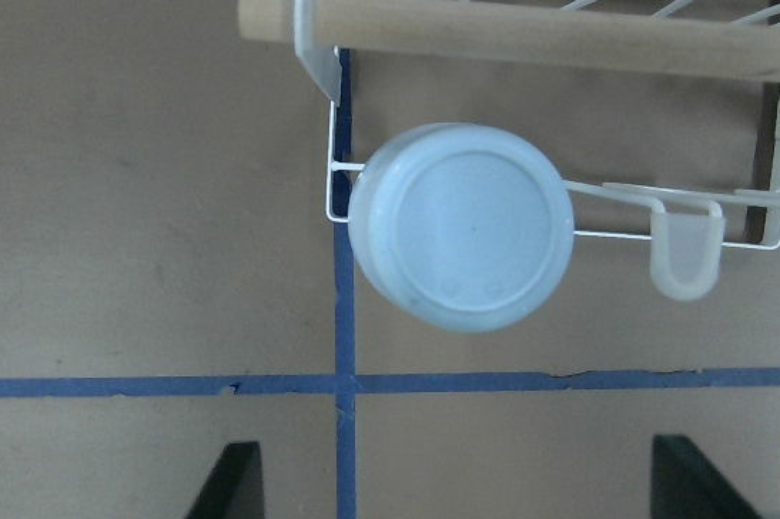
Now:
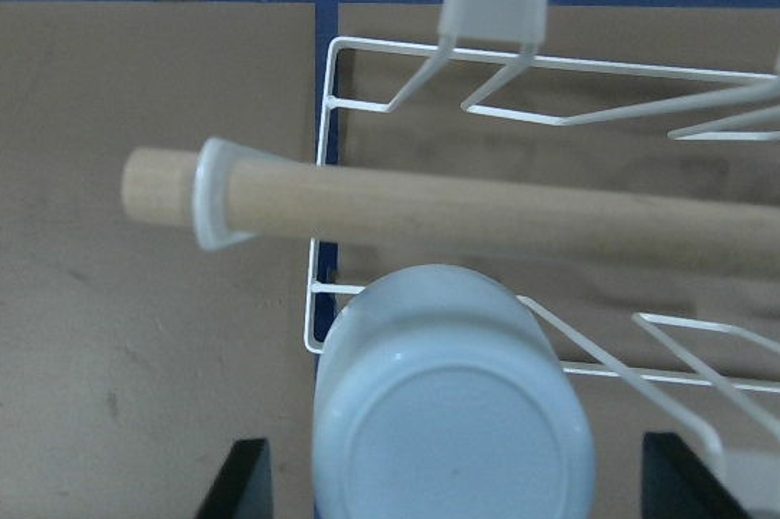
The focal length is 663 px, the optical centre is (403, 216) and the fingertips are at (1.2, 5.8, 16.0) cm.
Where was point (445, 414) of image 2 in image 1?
[467, 186]
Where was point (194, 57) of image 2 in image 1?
out of view
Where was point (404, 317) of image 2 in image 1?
[431, 130]
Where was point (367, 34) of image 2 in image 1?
out of view
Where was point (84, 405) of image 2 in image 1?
[134, 275]
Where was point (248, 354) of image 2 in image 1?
[276, 227]
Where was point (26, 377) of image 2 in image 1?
[81, 252]
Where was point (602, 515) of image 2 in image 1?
[576, 355]
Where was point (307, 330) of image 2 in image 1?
[328, 203]
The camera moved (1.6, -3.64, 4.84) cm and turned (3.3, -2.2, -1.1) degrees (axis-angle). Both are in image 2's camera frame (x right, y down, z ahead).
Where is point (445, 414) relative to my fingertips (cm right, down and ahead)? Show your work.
Match in image 1: (467, 186)
Lens distortion: small
Without the rotation = (467, 186) rotated by (-3.3, 2.2, 1.1) degrees = (493, 226)
Parallax in y = 226 - 414 = -188 px
Pixels from centre = 226 - 216 = 10 px
Depth = (focal length × move down - pixels from centre × move ahead) / parallax = (663 × (-3.64) - 10 × 4.84) / (-188) = (-2413.32 - 48.4) / (-188) = -2461.72 / (-188) = 13.1 cm
Right of the camera = (x - centre x) × depth / focal length = (445 - 403) × 13.1 / 663 = 0.8 cm
Down from the camera = (y - centre y) × depth / focal length = (414 - 216) × 13.1 / 663 = 3.9 cm
From the fingertips = (right, down, depth) - fingertips = (0.8, 3.9, 13.1) - (1.2, 5.8, 16.0) = (-0.4, -1.9, -2.9) cm
Would closing now pinch that exact spot? no
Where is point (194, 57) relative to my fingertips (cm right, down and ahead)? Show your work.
Match in image 1: out of view, so can't triangulate
Estimated depth ≈ 28.7 cm
Right of the camera = (x - centre x) × depth / focal length = (194 - 403) × 28.7 / 663 = -9.0 cm
Down from the camera = (y - centre y) × depth / focal length = (57 - 216) × 28.7 / 663 = -6.9 cm
From the fingertips = (right, down, depth) - fingertips = (-9.0, -6.9, 28.7) - (1.2, 5.8, 16.0) = (-10.2, -12.7, 12.7) cm
Would closing now pinch that exact spot? no
